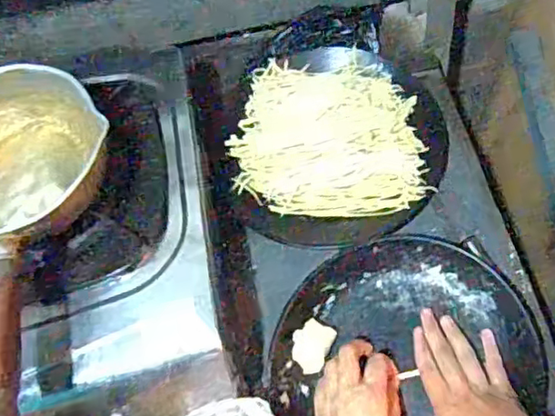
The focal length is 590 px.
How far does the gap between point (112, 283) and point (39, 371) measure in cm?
8.0

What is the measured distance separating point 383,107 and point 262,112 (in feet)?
0.48

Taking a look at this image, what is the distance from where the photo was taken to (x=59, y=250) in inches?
21.20

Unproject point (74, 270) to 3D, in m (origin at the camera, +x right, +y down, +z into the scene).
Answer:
(-0.162, 0.047, 0.547)

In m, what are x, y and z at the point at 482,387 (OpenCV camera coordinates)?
(0.188, 0.161, 0.545)

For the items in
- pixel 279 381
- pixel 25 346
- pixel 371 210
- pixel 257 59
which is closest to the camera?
pixel 25 346

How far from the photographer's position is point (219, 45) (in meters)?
0.73

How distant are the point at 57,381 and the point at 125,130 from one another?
219mm

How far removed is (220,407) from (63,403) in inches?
4.78

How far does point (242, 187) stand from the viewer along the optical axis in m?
0.70

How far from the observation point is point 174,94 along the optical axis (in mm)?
628

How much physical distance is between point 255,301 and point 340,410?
0.476 ft

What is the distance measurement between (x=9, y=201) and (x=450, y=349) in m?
0.42

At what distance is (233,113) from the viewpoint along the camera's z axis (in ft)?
2.38

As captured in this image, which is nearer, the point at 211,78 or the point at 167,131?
the point at 167,131

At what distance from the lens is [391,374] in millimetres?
564

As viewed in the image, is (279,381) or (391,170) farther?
(391,170)

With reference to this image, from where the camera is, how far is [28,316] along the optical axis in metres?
0.52

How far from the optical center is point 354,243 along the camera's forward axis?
2.102 feet

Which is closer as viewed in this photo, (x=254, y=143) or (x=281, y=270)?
(x=281, y=270)

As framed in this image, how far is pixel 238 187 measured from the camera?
69.7 cm

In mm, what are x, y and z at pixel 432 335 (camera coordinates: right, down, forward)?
(153, 123, 587)

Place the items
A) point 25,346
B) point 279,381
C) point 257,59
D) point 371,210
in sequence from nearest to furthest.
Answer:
point 25,346 < point 279,381 < point 371,210 < point 257,59
